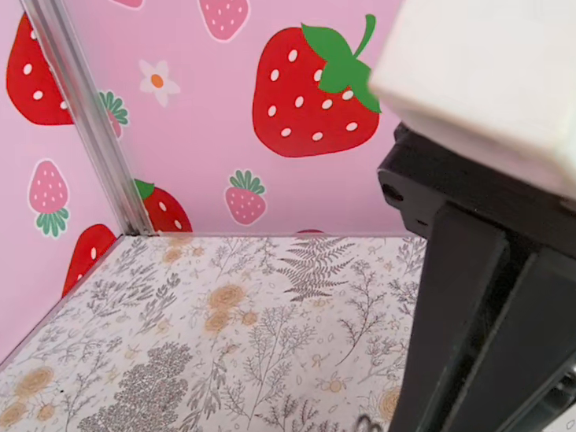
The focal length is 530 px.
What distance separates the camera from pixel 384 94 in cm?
7.5

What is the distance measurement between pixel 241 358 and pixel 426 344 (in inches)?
17.98

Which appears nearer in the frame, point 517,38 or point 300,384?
point 517,38

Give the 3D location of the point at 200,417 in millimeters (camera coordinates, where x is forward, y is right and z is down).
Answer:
(518, -80, 179)

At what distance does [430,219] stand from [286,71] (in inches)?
21.66

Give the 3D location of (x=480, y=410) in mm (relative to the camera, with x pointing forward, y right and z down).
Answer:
(119, 45, 42)

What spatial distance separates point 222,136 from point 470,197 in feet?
2.12

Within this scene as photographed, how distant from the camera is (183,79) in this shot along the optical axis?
73.0 centimetres

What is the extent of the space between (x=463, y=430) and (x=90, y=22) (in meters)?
0.74

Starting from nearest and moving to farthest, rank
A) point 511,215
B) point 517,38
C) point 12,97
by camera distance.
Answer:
point 517,38
point 511,215
point 12,97

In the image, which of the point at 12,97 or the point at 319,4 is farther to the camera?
the point at 12,97

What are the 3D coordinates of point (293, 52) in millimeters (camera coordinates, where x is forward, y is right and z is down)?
(655, 10, -189)

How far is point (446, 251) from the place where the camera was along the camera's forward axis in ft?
0.43

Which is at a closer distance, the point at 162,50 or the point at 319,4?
the point at 319,4

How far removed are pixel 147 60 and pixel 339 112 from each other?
270 millimetres

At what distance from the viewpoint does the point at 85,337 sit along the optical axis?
2.170 ft

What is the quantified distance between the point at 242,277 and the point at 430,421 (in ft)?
1.85

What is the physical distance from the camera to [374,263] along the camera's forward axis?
64.0 cm

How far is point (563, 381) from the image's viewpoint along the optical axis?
142 millimetres

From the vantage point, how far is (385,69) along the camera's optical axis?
74 mm

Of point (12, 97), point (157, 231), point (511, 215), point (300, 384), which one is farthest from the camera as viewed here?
point (157, 231)

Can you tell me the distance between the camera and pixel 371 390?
488 mm

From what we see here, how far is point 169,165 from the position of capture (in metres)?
0.82
